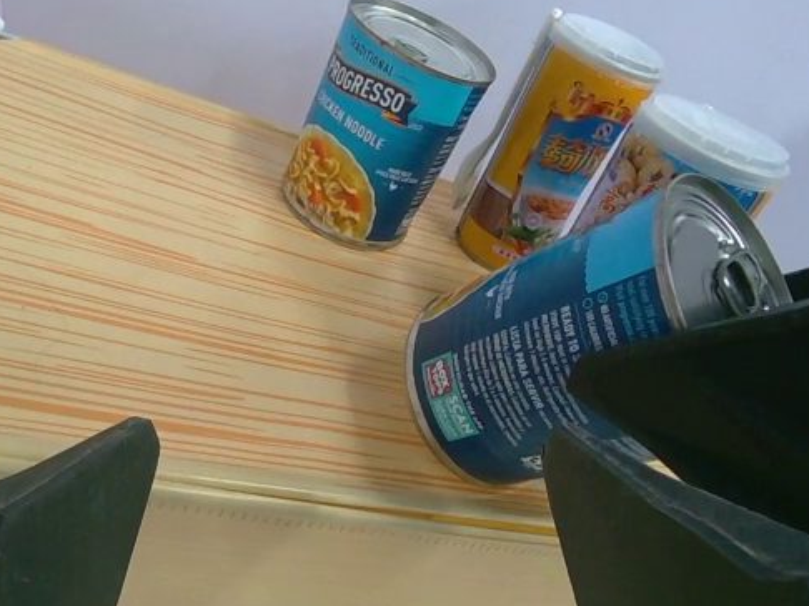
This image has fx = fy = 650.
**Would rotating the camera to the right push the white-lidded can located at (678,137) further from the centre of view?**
no

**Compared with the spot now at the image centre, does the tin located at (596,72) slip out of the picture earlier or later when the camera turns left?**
earlier

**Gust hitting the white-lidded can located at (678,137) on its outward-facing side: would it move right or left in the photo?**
left

